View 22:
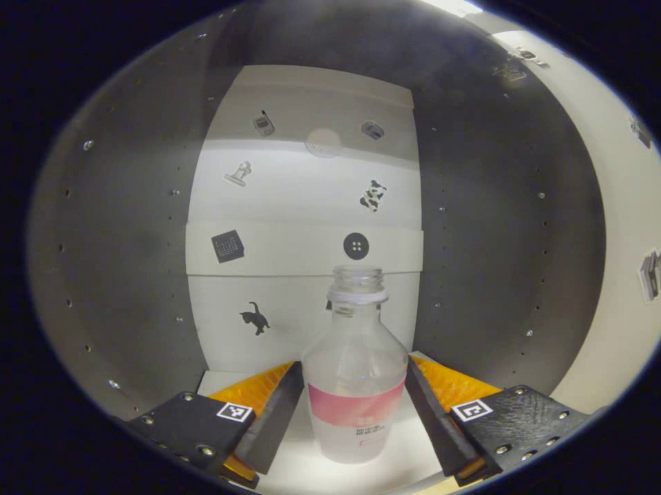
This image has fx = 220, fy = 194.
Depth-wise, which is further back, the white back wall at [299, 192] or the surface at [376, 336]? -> The white back wall at [299, 192].
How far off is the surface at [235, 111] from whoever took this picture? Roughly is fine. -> 269 millimetres.
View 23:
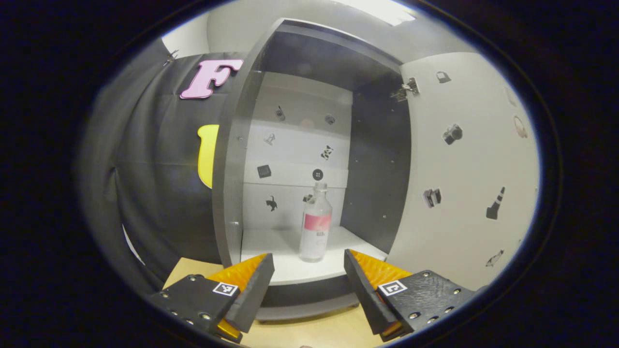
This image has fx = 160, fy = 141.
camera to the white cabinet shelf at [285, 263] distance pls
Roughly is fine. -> 298 millimetres.
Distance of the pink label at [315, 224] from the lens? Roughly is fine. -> 298 millimetres.
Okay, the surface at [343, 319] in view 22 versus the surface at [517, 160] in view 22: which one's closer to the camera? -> The surface at [343, 319] in view 22.
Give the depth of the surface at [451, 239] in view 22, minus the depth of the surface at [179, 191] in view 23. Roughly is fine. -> -215 millimetres.
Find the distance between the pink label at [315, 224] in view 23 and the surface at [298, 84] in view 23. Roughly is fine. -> 531 millimetres.
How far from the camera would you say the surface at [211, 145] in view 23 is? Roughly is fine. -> 552 millimetres.
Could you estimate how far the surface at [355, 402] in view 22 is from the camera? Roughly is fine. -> 95 millimetres.
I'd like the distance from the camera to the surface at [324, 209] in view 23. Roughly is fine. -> 301 millimetres.
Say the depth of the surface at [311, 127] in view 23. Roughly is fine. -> 511 millimetres.
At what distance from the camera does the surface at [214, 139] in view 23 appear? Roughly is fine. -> 556 millimetres.
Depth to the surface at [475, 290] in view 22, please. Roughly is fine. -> 236 millimetres.
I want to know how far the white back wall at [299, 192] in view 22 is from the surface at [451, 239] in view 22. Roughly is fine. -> 233 millimetres.
